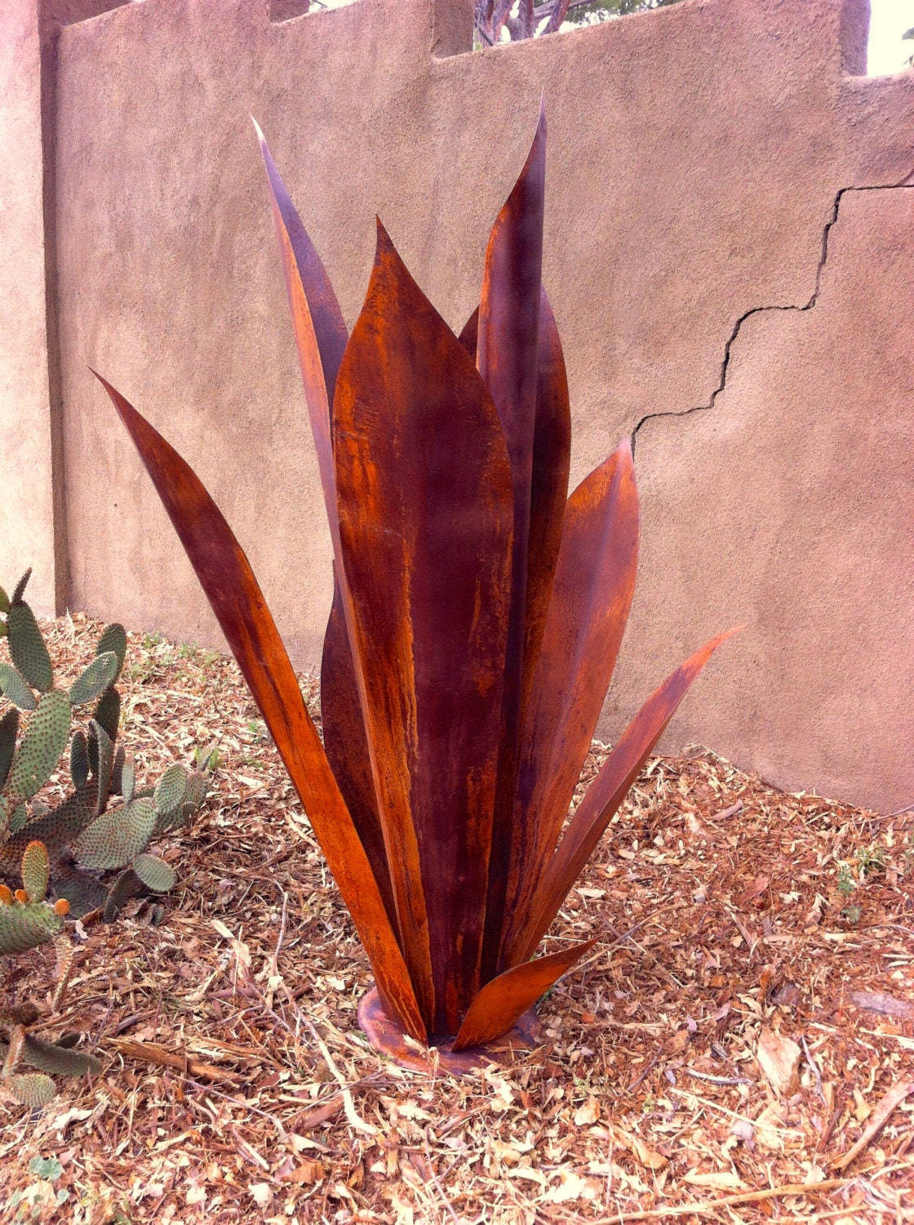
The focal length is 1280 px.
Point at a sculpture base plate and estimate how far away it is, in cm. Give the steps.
Location: (442, 1046)
Edge pixels: (366, 1034), (537, 1044)
Apparent size = sqrt((537 - 366)**2 + (1044 - 1034)**2) = 171 px
Actual size ~ 24.9 cm
Depth = focal length * actual size / apparent size = 1280 * 24.9 / 171 = 186.4 cm
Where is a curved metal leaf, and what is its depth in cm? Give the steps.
Location: (425, 615)
Edge pixels: (382, 229), (450, 1026)
Apparent size = sqrt((450 - 382)**2 + (1026 - 229)**2) = 800 px
Actual size ~ 98.2 cm
Depth = focal length * actual size / apparent size = 1280 * 98.2 / 800 = 157.1 cm
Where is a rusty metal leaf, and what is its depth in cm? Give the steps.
Location: (519, 436)
Edge pixels: (488, 975), (543, 112)
Apparent size = sqrt((543 - 488)**2 + (975 - 112)**2) = 865 px
Actual size ~ 109.8 cm
Depth = focal length * actual size / apparent size = 1280 * 109.8 / 865 = 162.5 cm
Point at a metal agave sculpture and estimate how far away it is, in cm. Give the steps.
Location: (440, 626)
Edge pixels: (381, 229), (476, 1045)
Apparent size = sqrt((476 - 381)**2 + (1045 - 229)**2) = 822 px
Actual size ~ 106.9 cm
Depth = focal length * actual size / apparent size = 1280 * 106.9 / 822 = 166.5 cm
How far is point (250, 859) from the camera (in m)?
2.431
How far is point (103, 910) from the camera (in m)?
2.161
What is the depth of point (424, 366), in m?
1.469
